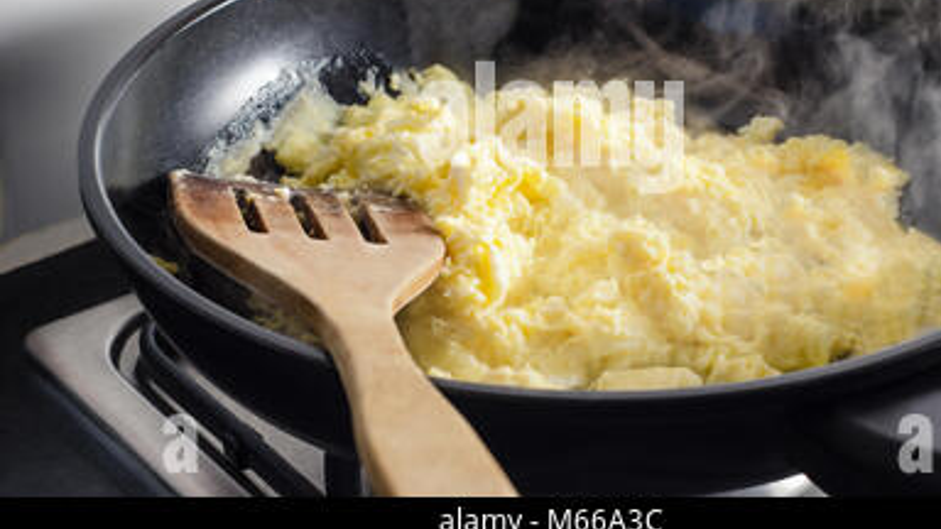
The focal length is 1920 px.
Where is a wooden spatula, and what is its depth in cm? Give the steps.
Position in the image: (349, 314)
Edge pixels: (187, 172), (483, 495)
Apparent span = √((483 - 187)² + (495 - 172)²) = 438 px
Actual span ≈ 10.3 cm
Depth = focal length · actual span / apparent span = 1920 · 10.3 / 438 = 45.2 cm
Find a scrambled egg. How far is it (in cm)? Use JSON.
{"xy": [633, 241], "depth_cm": 50.4}
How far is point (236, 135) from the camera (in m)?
0.547
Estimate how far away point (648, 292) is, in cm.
49.1
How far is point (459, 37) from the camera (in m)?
0.595
